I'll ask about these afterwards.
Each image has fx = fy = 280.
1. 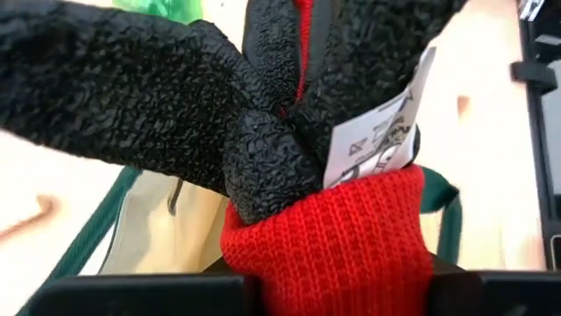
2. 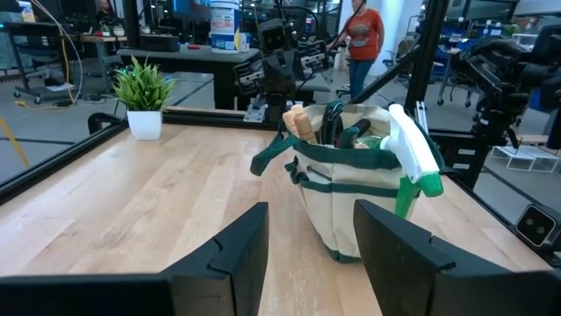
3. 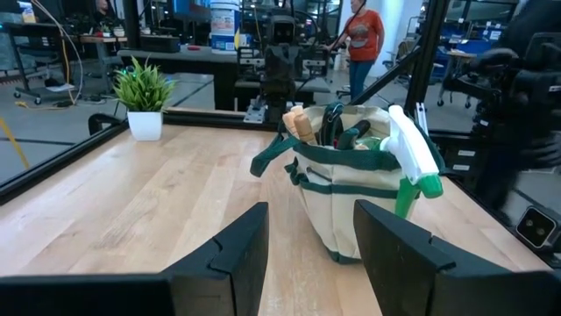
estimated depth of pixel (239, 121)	75 cm.
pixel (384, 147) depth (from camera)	26 cm.
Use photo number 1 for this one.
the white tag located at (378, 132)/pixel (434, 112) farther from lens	Pixel (434, 112).
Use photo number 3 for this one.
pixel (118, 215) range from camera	38 cm.
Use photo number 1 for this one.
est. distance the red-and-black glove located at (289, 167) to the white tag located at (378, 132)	2 cm.
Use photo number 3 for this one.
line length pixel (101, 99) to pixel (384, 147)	485 cm.
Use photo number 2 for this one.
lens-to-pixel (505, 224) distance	42 cm.
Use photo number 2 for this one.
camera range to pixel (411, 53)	69 cm.
